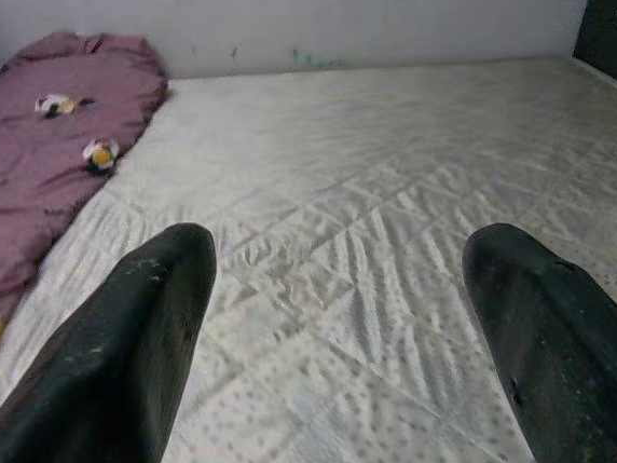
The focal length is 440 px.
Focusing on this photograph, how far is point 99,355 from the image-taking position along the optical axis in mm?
59

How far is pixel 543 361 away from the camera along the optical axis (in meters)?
0.073

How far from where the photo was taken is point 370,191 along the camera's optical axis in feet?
2.492

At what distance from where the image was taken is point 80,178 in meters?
0.820

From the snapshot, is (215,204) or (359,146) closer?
(215,204)

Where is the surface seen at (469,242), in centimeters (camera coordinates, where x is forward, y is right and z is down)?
(10.1, 3.7, 0.2)

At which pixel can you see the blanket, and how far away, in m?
(41, 158), 0.866 m

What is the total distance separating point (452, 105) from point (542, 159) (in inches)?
11.05

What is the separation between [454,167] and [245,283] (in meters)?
0.452

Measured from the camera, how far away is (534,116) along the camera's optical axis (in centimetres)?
95.7

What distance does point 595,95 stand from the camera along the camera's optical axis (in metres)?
1.026

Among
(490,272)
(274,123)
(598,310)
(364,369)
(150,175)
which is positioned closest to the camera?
(598,310)

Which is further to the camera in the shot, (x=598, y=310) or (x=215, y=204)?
(x=215, y=204)

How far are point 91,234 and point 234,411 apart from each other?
1.376ft

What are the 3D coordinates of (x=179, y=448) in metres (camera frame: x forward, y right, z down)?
(0.431, -0.126, 0.211)

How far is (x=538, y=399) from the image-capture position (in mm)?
75

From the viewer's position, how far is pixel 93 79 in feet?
3.653

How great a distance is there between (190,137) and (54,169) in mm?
275
